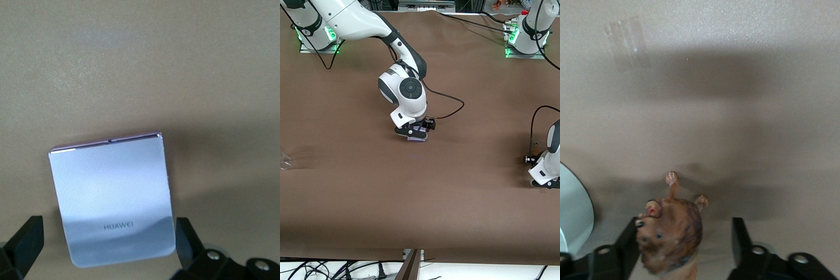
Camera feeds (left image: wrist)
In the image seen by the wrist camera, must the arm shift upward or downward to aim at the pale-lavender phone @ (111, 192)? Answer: up
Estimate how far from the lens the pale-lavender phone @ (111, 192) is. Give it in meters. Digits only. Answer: 0.142
